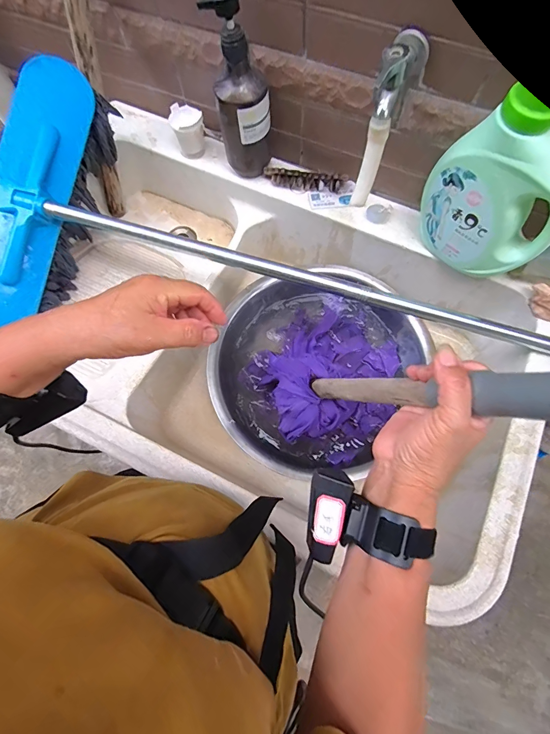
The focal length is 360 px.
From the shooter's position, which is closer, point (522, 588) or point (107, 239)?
point (107, 239)

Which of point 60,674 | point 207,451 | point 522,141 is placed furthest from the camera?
point 207,451

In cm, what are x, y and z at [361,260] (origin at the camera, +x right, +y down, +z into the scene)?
(16.9, -20.9, 71.1)

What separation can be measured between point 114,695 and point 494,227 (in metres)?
0.623

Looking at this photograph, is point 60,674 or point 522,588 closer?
point 60,674

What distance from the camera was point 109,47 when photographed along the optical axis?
637 millimetres

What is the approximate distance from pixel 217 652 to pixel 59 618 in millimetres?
94

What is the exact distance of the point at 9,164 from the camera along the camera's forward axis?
56.4 centimetres

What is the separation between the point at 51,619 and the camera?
0.560 feet

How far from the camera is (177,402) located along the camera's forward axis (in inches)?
28.71

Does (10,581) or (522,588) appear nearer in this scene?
(10,581)

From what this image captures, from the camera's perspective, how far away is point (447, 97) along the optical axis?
487 millimetres

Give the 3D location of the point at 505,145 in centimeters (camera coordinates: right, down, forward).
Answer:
(28.0, -27.0, 44.2)

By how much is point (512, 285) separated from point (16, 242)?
816mm

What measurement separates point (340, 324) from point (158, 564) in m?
0.591

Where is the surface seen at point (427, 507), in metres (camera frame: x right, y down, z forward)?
(0.114, 0.105, 0.272)

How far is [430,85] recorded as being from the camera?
0.482m

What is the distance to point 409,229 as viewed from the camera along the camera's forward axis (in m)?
0.649

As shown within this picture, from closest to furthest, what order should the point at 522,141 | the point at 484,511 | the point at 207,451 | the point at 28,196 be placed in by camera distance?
1. the point at 522,141
2. the point at 484,511
3. the point at 28,196
4. the point at 207,451

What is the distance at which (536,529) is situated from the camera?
1173 mm

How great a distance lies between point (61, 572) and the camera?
19.0 cm

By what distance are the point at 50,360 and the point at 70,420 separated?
0.979 feet

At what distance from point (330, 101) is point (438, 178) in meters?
0.206
